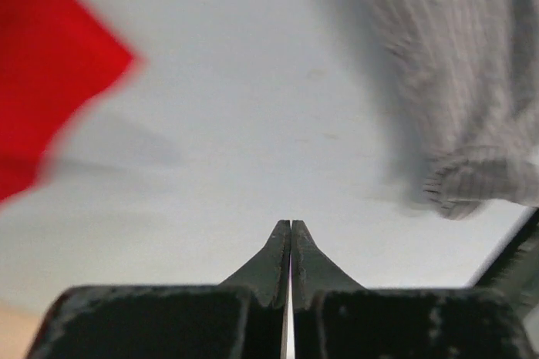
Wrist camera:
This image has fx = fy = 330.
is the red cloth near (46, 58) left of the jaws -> yes
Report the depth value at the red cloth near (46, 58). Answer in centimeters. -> 12.2 cm or so.
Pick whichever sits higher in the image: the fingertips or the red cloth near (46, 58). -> In the image, the red cloth near (46, 58) appears higher than the fingertips.
